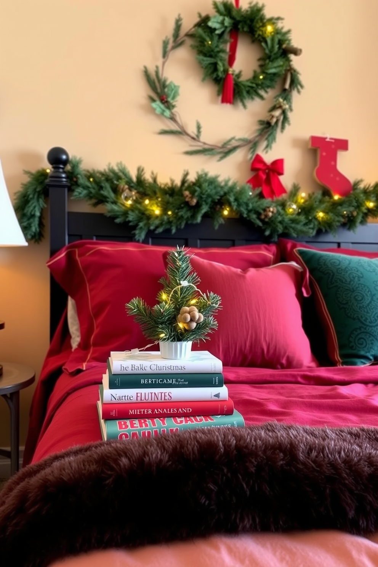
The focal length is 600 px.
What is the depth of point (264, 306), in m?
1.702
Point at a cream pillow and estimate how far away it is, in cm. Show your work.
Position in the image: (73, 322)
Endpoints: (69, 295), (74, 349)
Apparent span = √((74 - 69)² + (349 - 295)²) = 54 px
Physical span ≈ 17.2 cm
Distance from the camera = focal length · physical span / apparent span = 600 · 17.2 / 54 = 191.1 cm
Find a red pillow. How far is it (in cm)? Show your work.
Position in the image: (120, 284)
Endpoints: (76, 306), (276, 245)
Apparent span = √((276 - 76)² + (306 - 245)²) = 209 px
Physical span ≈ 63.1 cm
Distance from the camera = focal length · physical span / apparent span = 600 · 63.1 / 209 = 181.1 cm
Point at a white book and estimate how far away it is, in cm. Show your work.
Position in the image: (160, 393)
Endpoints: (102, 393), (227, 394)
Apparent span = √((227 - 102)² + (394 - 393)²) = 125 px
Physical span ≈ 24.5 cm
Distance from the camera = focal length · physical span / apparent span = 600 · 24.5 / 125 = 117.6 cm
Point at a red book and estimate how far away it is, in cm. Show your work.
Position in the image: (166, 409)
Endpoints: (101, 411), (233, 406)
Apparent span = √((233 - 101)² + (411 - 406)²) = 132 px
Physical span ≈ 25.6 cm
Distance from the camera = focal length · physical span / apparent span = 600 · 25.6 / 132 = 116.4 cm
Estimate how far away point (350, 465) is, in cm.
93.2
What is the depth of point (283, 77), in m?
2.306
